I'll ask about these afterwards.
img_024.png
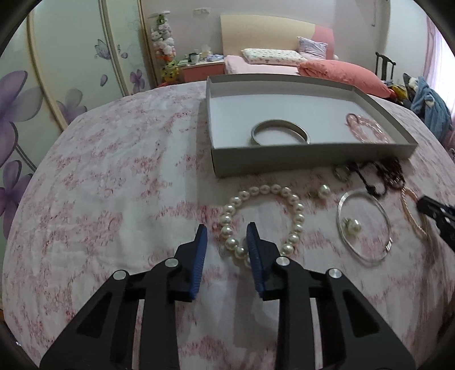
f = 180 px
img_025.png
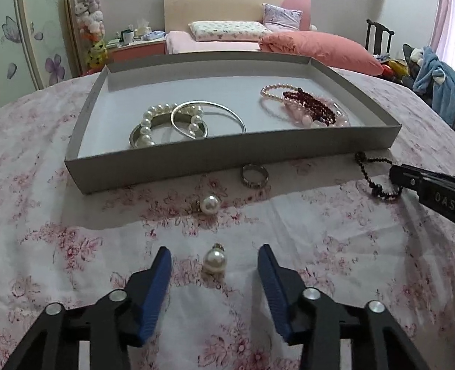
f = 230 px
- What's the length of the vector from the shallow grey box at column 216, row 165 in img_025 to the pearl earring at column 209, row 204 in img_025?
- 36 mm
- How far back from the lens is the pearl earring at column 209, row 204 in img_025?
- Depth: 144 mm.
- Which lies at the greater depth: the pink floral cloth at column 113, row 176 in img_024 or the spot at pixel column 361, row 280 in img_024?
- The pink floral cloth at column 113, row 176 in img_024 is further away.
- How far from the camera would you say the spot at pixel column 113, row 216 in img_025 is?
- The depth is 140 mm.
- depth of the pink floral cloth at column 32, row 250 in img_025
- The depth is 112 mm.
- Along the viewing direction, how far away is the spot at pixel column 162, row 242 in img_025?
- I'd estimate 132 mm.
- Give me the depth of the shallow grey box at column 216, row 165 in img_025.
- About 167 mm from the camera.
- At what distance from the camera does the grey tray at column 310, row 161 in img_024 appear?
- It's 156 mm away.
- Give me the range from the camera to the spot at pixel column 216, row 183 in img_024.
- Roughly 160 mm from the viewpoint.
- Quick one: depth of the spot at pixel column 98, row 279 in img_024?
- The depth is 103 mm.
